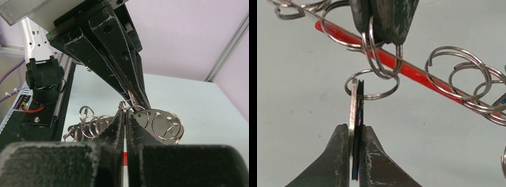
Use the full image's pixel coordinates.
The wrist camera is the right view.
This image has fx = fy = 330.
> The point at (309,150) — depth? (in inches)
21.4in
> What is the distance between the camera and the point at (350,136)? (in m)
0.123m
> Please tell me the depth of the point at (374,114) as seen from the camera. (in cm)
47.1cm
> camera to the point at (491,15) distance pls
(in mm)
384mm
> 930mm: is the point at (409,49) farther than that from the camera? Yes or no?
No
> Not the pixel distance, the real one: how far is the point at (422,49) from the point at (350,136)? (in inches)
12.8in
